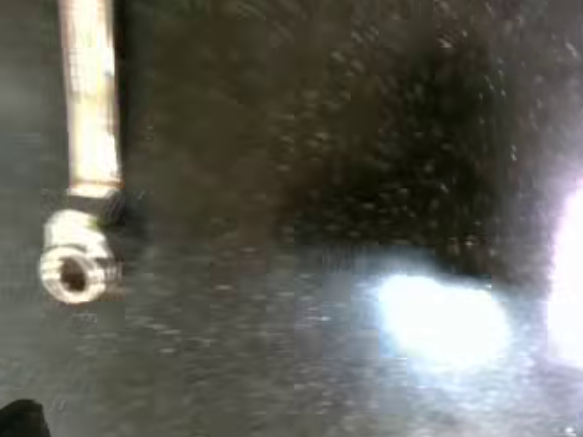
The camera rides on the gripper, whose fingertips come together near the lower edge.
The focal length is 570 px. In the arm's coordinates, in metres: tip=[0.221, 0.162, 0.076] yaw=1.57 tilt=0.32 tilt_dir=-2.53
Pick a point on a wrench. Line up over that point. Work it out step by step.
Wrench: at (78, 268)
Spot straight below the gripper: (362, 306)
Error right in the image ≈ -0.087 m
Error up in the image ≈ 0.005 m
Image right, in the arm's axes = (cos(yaw), sin(yaw)) = (cos(1.57), sin(1.57)) = (0.001, 1.000)
Image up, in the arm's axes = (-sin(yaw), cos(yaw)) = (-1.000, 0.001)
Move = error right × image right + error up × image up = -0.087 × (0.001, 1.000) + 0.005 × (-1.000, 0.001) = (-0.005, -0.087) m
New position = tip + move = (0.221, 0.162) + (-0.005, -0.087) = (0.216, 0.075) m
Length of the move = √((-0.005)² + (-0.087)²) = 0.087 m
Lined up before the move (within 0.02 m)? 0.087 ≥ 0.02, so no
